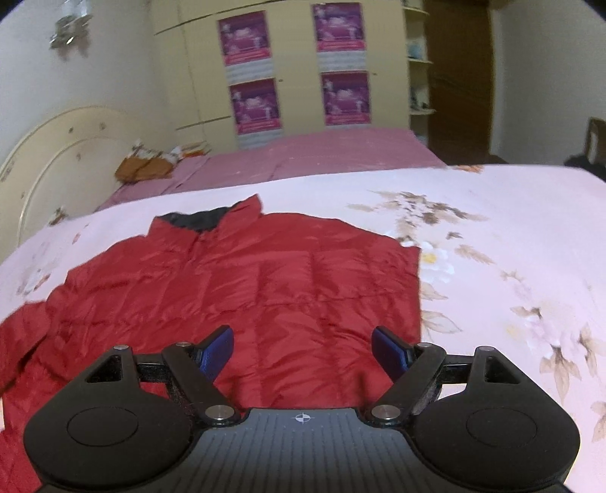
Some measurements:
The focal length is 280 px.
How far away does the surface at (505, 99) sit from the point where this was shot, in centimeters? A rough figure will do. around 210cm
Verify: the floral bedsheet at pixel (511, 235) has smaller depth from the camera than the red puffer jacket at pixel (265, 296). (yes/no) no
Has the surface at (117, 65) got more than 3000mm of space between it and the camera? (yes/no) no
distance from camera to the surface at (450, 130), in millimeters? around 2471mm
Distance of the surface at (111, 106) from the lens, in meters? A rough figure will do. around 1.28m
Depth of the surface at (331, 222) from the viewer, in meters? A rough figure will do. around 0.33m
